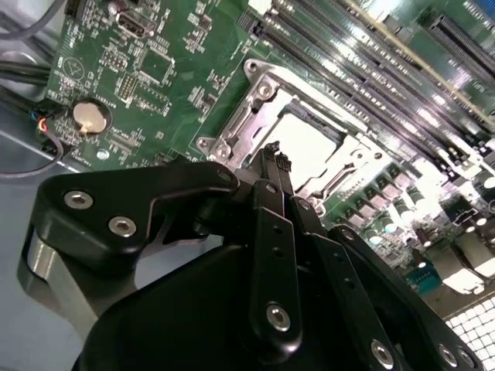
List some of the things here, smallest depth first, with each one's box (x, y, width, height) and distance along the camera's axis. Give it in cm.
green motherboard: [47, 0, 448, 224], 17.6 cm
black cable: [0, 14, 54, 49], 18.3 cm
black cable: [0, 60, 50, 16], 18.6 cm
black cable: [0, 131, 64, 48], 18.8 cm
black cable: [0, 71, 48, 16], 18.9 cm
black cable: [0, 85, 36, 29], 20.4 cm

